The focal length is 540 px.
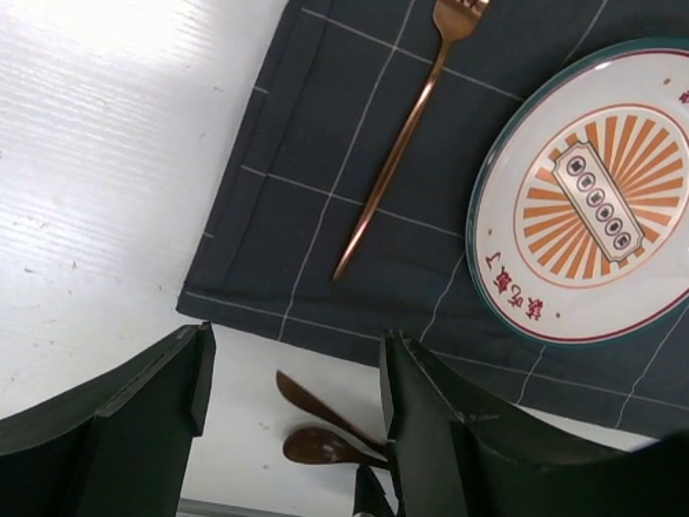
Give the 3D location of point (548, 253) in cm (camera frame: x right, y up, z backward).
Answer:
(13.6, 0.3, -37.0)

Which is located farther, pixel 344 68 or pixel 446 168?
pixel 446 168

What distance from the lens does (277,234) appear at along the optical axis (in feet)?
1.077

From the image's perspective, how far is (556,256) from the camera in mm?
372

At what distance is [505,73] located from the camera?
0.315 meters

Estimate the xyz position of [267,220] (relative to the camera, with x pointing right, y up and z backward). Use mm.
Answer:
(-46, 22, -323)

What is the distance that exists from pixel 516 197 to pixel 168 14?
0.227m

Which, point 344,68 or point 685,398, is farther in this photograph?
point 685,398

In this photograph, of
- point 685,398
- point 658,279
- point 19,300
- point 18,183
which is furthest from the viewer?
point 685,398

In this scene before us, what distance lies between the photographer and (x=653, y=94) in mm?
333

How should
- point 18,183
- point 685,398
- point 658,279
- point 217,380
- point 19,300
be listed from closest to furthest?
point 18,183 → point 19,300 → point 217,380 → point 658,279 → point 685,398

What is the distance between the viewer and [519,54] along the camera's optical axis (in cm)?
31.1

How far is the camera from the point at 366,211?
0.332 m

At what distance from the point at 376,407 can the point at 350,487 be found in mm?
82

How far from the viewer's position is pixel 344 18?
0.284m

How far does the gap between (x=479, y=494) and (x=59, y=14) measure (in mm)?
292

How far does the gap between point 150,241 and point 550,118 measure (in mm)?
247

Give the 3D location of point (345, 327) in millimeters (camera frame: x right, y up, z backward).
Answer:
(1, -47, -362)

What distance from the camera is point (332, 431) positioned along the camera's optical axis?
1.319 ft

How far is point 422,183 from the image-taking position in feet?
1.096

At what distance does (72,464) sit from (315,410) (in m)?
0.333

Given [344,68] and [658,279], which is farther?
[658,279]

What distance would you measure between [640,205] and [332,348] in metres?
0.226
